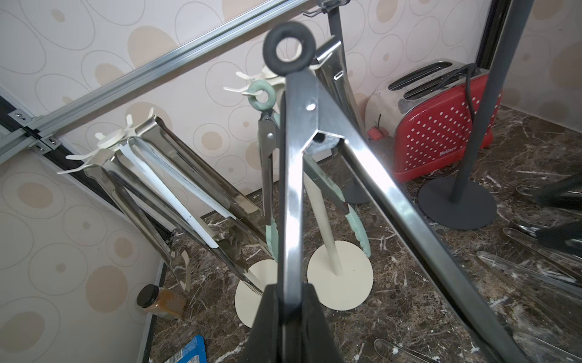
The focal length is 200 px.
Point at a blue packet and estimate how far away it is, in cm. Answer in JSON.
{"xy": [191, 349], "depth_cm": 42.7}
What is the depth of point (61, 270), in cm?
43.3
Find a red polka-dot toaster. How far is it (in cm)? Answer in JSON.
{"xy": [421, 116], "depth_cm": 42.4}
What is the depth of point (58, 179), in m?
0.499
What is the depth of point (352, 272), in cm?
43.0
